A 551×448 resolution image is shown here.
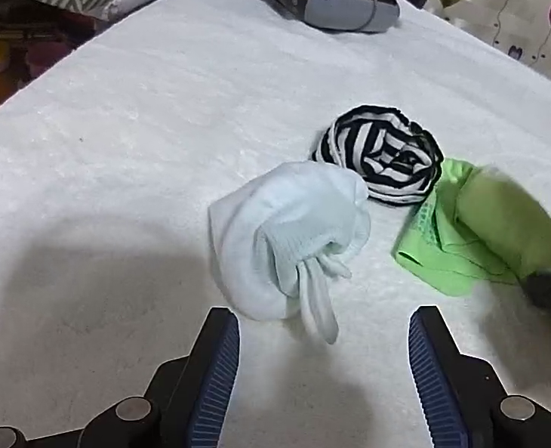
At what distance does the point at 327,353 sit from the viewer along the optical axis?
0.595ft

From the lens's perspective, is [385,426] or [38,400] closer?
[38,400]

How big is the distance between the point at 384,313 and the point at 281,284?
0.197ft

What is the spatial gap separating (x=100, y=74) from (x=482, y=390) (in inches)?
10.55

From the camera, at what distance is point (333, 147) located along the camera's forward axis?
24.7cm

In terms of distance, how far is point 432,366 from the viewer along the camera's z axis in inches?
3.77

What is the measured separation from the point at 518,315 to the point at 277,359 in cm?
13.7

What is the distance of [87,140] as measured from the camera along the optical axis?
224 mm

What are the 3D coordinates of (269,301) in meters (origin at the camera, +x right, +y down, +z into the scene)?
(-0.002, 0.029, 0.176)

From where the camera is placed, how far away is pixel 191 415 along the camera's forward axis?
82 millimetres

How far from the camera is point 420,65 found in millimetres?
407

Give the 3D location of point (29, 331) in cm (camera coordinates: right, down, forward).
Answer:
(-9.1, 4.0, 15.1)

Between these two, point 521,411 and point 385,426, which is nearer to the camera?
point 521,411

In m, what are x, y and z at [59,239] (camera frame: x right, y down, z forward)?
(-0.091, 0.007, 0.181)

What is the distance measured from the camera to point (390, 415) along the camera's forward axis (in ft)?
0.55

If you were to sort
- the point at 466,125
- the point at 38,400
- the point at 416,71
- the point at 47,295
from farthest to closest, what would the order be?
the point at 416,71, the point at 466,125, the point at 47,295, the point at 38,400

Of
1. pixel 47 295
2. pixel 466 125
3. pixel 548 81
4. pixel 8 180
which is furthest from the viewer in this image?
pixel 548 81

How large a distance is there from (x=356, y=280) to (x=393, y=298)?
0.76 inches

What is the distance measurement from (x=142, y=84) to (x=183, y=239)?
12.2cm

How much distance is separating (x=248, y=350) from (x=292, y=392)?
0.075 ft

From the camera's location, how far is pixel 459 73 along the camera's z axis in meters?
0.42

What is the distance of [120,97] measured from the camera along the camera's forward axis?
0.833ft
